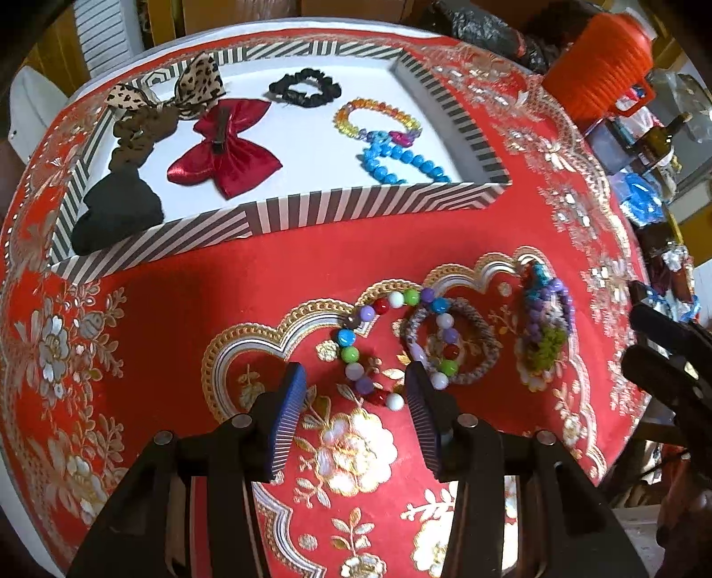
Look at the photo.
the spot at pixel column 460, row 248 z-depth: 184 mm
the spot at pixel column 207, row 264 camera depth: 145 mm
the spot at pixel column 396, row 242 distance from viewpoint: 174 mm
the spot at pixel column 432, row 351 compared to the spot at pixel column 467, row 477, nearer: the spot at pixel column 467, row 477
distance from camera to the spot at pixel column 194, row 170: 148 mm
